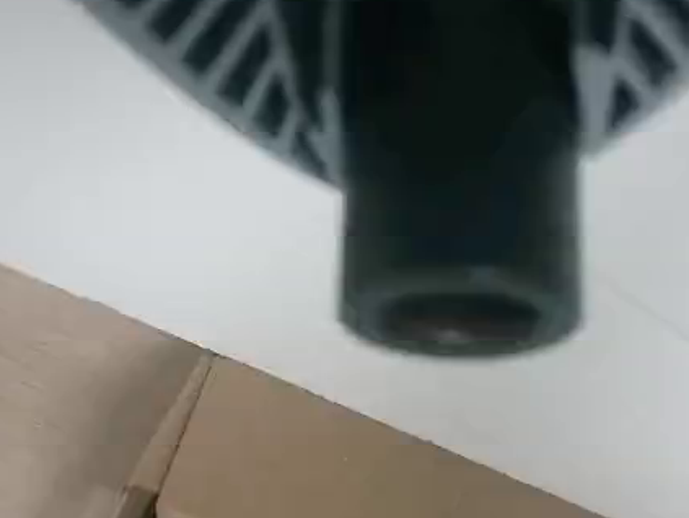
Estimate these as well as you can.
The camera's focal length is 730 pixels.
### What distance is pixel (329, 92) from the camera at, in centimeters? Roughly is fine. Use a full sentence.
The scene depth at pixel (329, 92) is 9 cm.

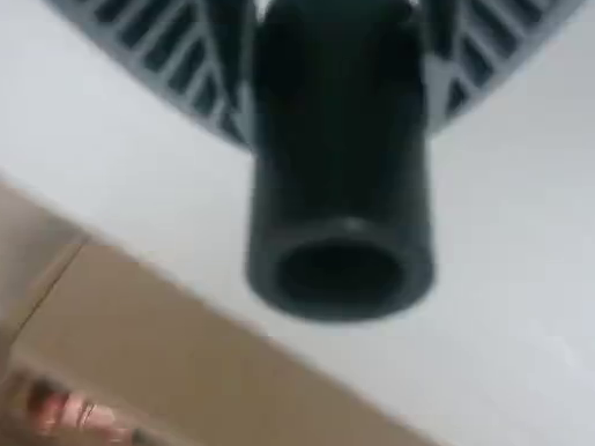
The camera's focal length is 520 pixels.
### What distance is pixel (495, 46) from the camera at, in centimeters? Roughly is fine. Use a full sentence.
The scene depth at pixel (495, 46) is 6 cm.

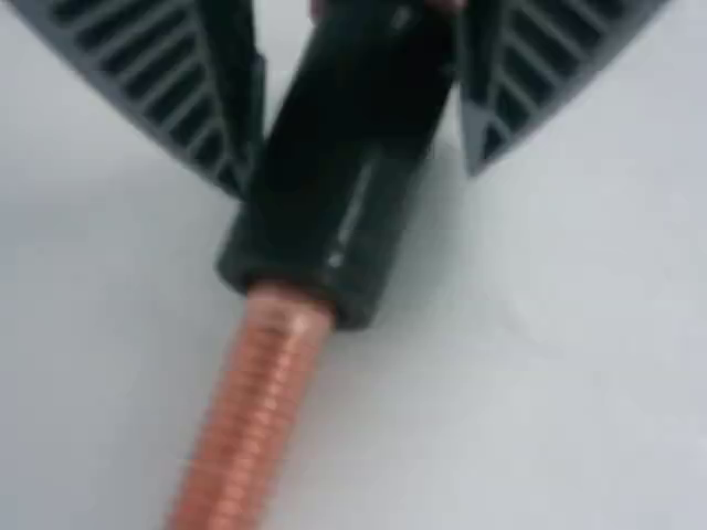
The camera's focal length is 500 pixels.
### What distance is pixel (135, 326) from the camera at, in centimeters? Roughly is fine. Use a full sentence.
The scene depth at pixel (135, 326) is 13 cm.

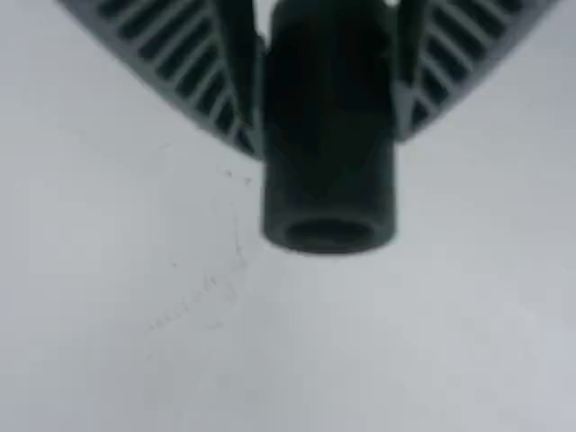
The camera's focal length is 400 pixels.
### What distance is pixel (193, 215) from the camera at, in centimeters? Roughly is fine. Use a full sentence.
The scene depth at pixel (193, 215) is 20 cm.

